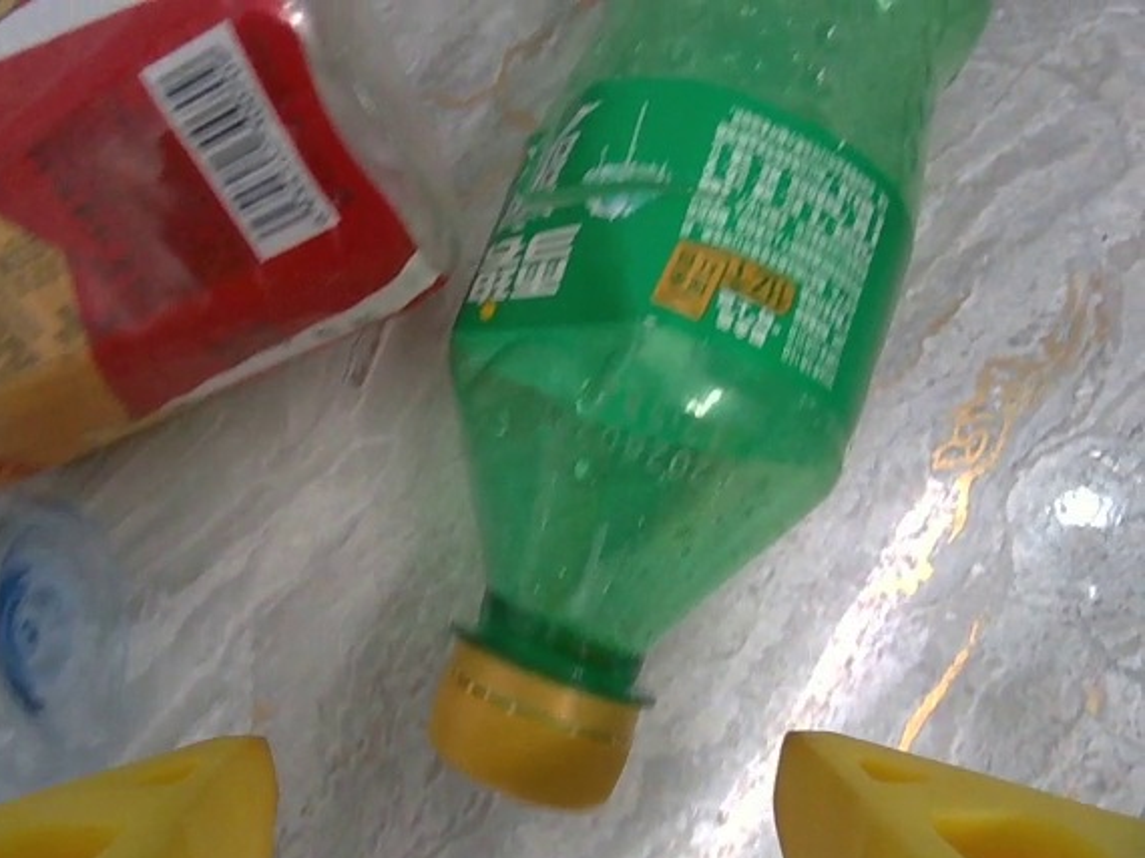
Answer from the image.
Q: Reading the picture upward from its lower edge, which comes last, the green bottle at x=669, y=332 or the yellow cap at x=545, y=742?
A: the green bottle
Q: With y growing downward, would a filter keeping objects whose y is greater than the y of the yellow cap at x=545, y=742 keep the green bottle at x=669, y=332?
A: no
